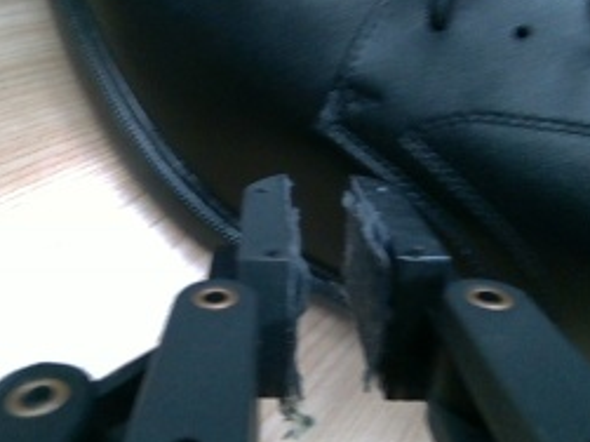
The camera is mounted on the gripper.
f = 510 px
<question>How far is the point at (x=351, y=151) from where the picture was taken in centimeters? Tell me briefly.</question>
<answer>About 11.3 centimeters.</answer>
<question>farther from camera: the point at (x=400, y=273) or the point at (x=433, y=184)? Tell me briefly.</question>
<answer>I'd go with the point at (x=433, y=184).</answer>
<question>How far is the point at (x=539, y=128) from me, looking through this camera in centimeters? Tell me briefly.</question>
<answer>I'd say 10.5 centimeters.</answer>
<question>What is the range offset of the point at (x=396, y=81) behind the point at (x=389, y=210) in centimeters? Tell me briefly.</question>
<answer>By about 2.5 centimeters.</answer>
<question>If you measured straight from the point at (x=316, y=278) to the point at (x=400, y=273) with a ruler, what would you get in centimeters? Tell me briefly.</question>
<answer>About 6.2 centimeters apart.</answer>
